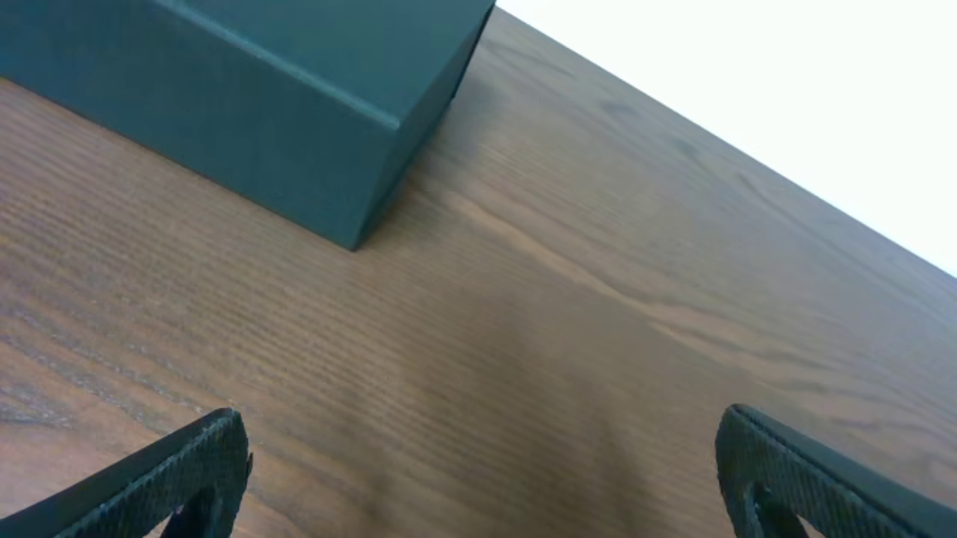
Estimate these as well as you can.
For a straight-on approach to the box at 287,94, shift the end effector seven centimetres left and five centimetres up.
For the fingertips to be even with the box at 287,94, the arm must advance twelve centimetres.
